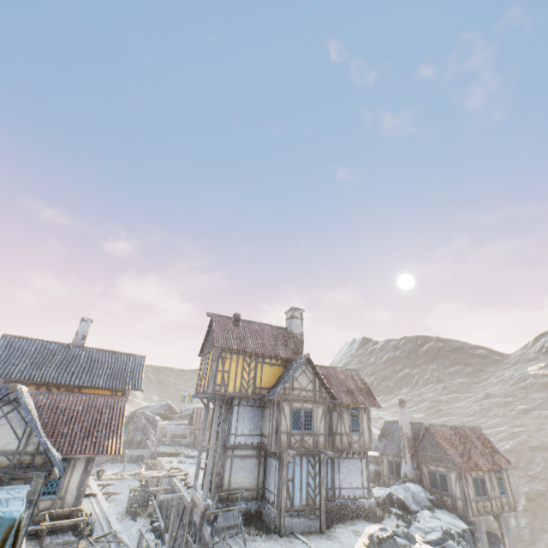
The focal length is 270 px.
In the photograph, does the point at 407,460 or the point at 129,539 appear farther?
the point at 407,460

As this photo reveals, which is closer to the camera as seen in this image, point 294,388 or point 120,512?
point 294,388

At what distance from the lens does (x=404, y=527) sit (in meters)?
16.1

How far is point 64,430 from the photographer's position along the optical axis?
15.6m

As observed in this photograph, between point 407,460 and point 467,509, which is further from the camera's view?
point 407,460

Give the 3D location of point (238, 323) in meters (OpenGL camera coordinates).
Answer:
(-2.91, -4.03, -22.45)

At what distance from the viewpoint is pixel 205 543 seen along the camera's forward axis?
1567cm

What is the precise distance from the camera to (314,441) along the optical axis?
59.4 ft

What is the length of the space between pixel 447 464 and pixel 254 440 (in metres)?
16.6

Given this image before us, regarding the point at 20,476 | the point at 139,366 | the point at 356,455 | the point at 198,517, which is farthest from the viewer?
the point at 139,366

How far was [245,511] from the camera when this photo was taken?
1689 cm

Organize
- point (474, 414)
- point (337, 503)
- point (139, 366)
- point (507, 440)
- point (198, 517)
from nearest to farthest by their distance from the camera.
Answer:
1. point (198, 517)
2. point (337, 503)
3. point (139, 366)
4. point (507, 440)
5. point (474, 414)

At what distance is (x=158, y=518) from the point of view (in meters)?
24.4

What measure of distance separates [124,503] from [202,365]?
66.6ft

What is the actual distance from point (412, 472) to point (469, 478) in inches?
174

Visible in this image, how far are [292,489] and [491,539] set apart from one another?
63.4 ft

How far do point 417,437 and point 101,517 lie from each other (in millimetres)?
26785

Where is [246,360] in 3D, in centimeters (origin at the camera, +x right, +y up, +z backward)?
(-204, -631, -2008)

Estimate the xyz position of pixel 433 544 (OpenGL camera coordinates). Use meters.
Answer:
(8.94, -15.12, -15.34)

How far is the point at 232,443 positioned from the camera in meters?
18.1

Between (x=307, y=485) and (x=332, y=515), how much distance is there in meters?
3.53

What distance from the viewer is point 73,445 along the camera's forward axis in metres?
15.2

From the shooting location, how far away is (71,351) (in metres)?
22.1
